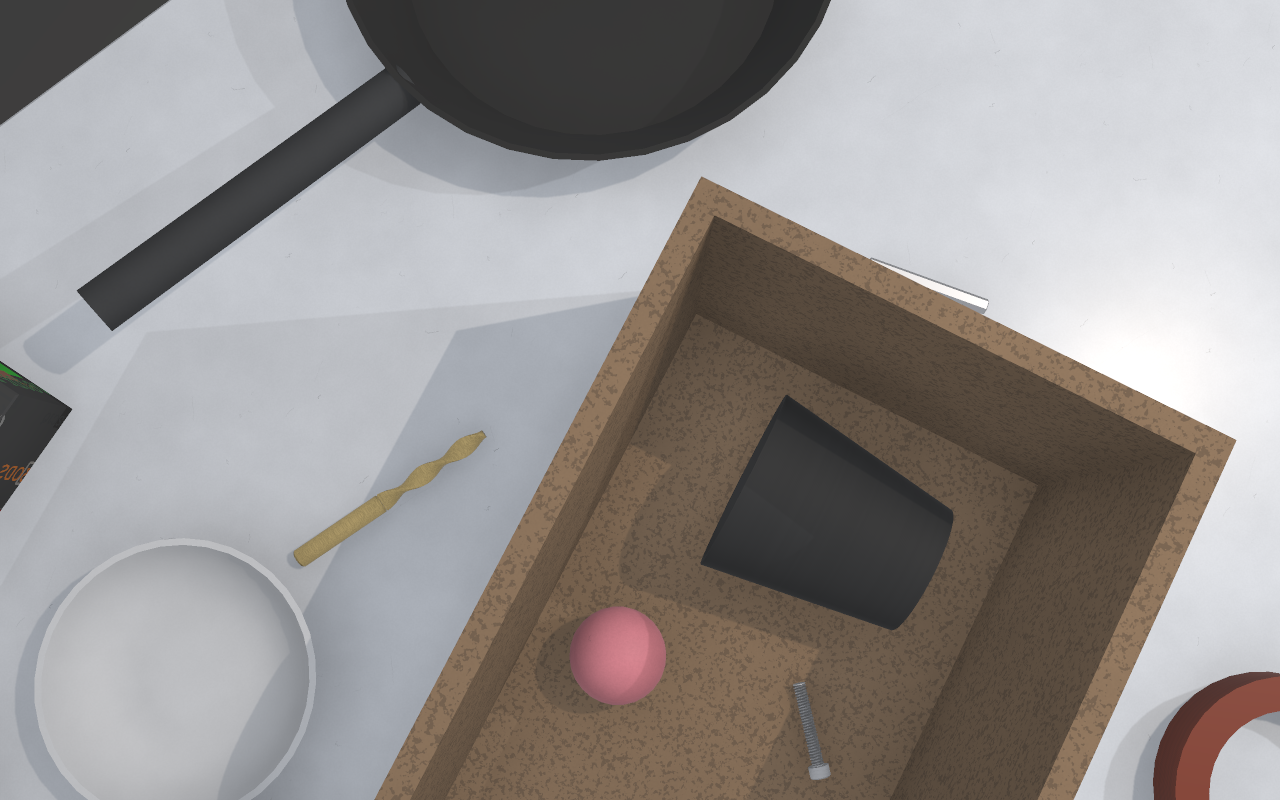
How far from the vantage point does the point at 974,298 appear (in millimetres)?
582

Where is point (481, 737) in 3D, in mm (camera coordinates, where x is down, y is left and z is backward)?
(154, 72, -560)

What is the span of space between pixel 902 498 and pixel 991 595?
8.8 centimetres

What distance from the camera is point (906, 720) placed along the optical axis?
56.0cm

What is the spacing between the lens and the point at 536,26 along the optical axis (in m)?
0.605

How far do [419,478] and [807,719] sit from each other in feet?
0.687

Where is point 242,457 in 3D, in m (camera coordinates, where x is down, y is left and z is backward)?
(0.027, 0.189, -0.581)

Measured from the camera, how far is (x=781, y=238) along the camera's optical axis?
41.9 cm

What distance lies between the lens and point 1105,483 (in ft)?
1.582

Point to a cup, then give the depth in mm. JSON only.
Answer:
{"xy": [829, 523], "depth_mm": 495}

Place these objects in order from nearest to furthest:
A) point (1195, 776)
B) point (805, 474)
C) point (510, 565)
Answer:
point (510, 565) → point (805, 474) → point (1195, 776)

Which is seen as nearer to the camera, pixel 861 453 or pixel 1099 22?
pixel 861 453

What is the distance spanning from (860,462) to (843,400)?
0.244ft

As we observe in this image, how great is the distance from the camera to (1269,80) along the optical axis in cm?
60.2

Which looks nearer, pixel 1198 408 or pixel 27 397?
pixel 27 397

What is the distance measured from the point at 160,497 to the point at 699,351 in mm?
264

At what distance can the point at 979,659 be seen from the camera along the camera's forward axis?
529mm

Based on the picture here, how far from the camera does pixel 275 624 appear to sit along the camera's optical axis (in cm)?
56.1
